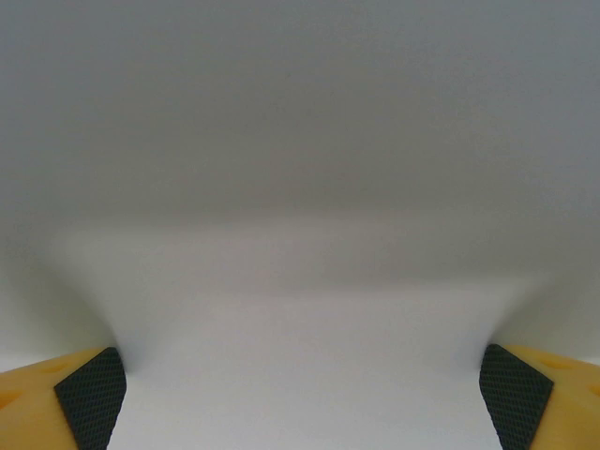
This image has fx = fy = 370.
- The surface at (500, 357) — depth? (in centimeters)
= 8.4
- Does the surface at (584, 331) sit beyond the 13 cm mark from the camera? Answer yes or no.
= no
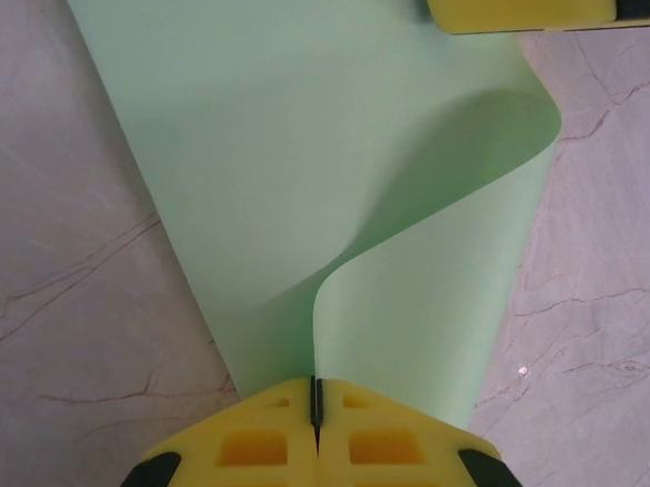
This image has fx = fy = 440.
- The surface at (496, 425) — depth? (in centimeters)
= 13.0
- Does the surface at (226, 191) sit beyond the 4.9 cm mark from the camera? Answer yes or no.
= yes
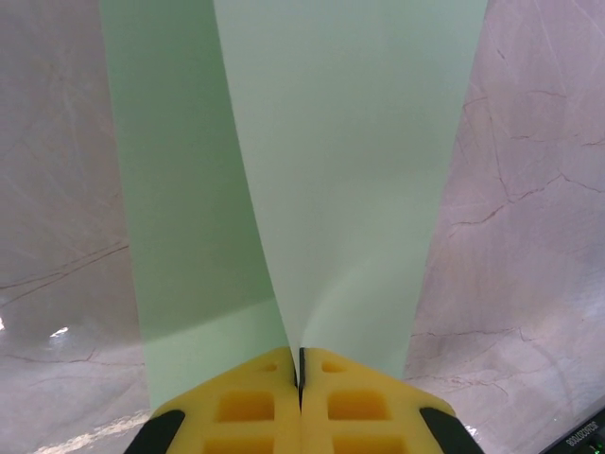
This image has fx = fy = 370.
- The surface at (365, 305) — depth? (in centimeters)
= 13.9
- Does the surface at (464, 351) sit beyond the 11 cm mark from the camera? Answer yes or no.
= yes
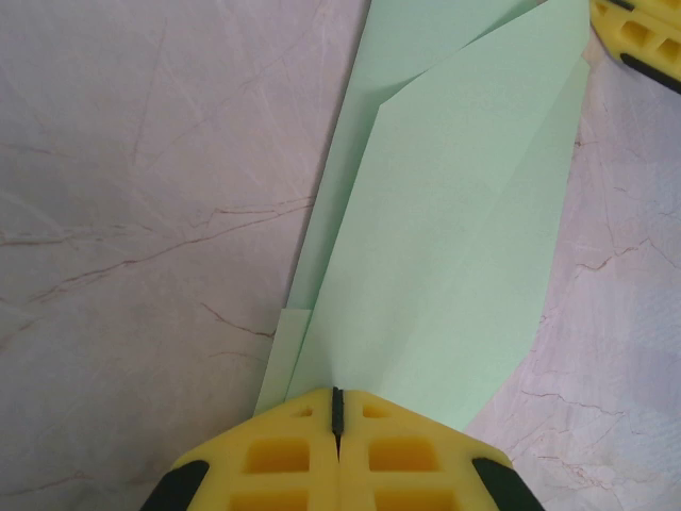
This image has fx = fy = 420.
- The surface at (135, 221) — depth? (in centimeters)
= 6.8
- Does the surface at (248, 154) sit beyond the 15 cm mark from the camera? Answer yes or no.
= no
